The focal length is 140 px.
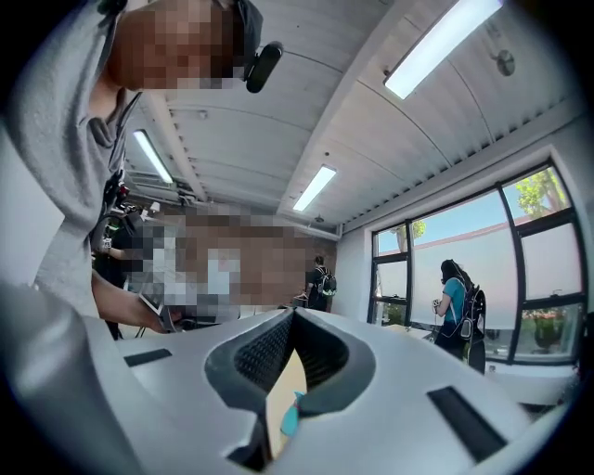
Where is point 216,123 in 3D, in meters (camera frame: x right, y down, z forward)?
(-0.884, -1.302, 1.186)

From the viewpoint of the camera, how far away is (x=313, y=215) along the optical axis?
10.009 ft

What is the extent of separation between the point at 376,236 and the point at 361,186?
1097mm

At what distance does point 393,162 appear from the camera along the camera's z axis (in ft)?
4.390

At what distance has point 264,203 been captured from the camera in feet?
9.485

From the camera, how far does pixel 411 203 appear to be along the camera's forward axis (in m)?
1.647

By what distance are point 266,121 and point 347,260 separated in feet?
8.836

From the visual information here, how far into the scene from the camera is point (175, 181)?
215.7cm

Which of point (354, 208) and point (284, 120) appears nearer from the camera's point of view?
point (284, 120)

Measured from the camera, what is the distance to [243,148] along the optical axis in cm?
155.0

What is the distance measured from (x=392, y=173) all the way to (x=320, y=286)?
74.04 inches

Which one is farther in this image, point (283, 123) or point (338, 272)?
point (338, 272)

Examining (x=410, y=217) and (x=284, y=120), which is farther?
(x=410, y=217)

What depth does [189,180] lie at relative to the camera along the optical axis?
6.611 ft

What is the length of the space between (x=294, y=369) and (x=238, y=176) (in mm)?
2502

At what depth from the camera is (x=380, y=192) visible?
1.896 metres

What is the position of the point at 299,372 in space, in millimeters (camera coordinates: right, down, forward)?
(15, 655, 554)

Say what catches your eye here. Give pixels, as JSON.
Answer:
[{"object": "teal bottle", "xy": [289, 419]}]
